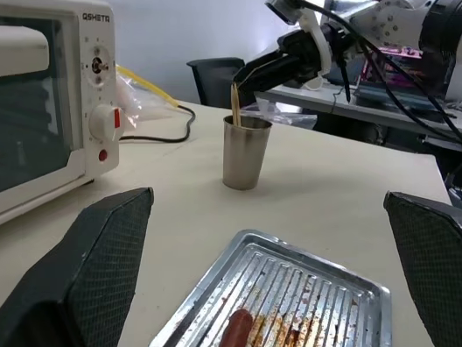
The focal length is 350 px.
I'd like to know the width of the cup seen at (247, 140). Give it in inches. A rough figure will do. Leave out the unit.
2
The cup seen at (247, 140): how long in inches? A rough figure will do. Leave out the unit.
4
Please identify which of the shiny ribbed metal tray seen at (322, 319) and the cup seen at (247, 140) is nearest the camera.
shiny ribbed metal tray
